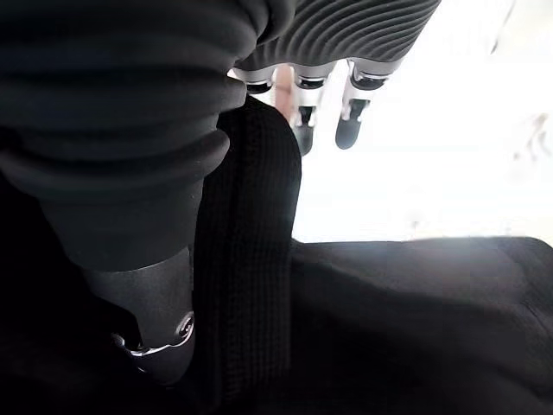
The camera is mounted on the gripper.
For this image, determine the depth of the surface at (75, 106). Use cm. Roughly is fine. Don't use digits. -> Five centimetres
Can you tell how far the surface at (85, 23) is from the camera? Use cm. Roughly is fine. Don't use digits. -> Four centimetres
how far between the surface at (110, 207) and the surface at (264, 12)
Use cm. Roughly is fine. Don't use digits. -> Six centimetres
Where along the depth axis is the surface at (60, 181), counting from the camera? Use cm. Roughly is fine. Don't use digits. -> Five centimetres
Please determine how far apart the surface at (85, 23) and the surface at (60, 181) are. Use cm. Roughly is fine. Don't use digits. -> Three centimetres
